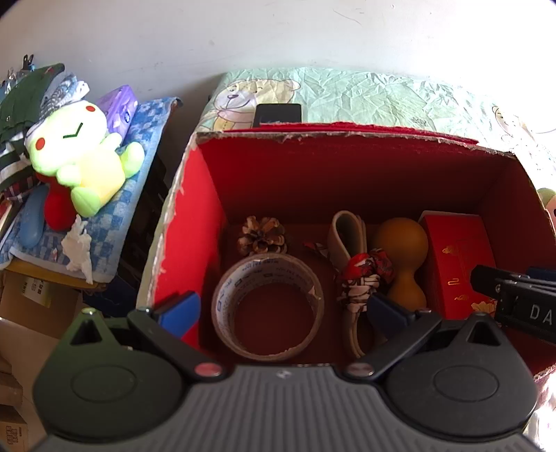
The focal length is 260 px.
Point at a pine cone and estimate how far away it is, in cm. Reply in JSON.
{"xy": [262, 235], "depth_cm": 22.8}
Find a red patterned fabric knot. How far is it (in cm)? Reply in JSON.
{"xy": [365, 271], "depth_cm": 20.1}
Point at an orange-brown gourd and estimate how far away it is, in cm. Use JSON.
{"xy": [403, 257], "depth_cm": 20.9}
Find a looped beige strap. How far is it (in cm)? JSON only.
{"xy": [348, 236], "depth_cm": 22.8}
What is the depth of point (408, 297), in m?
0.200
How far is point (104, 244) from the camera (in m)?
0.295
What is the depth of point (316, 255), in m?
0.257
